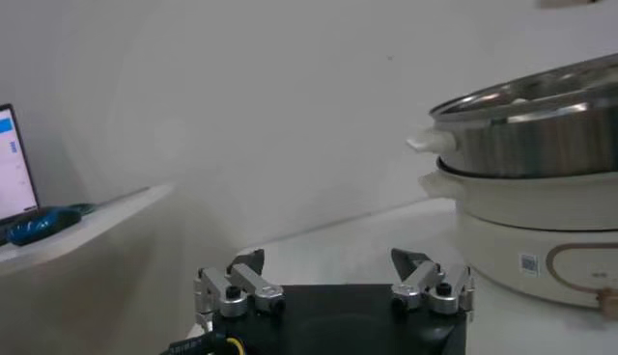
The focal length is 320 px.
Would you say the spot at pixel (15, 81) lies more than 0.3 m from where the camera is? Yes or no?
yes

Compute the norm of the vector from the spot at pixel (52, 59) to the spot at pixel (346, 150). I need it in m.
They're about 0.695 m apart.

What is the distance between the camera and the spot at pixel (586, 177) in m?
The depth is 0.264 m.

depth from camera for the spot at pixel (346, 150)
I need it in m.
Somewhere near 0.713 m.

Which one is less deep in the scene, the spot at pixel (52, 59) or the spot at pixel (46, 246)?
The spot at pixel (46, 246) is closest.

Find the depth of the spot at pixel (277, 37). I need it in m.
Roughly 0.673 m from the viewpoint.

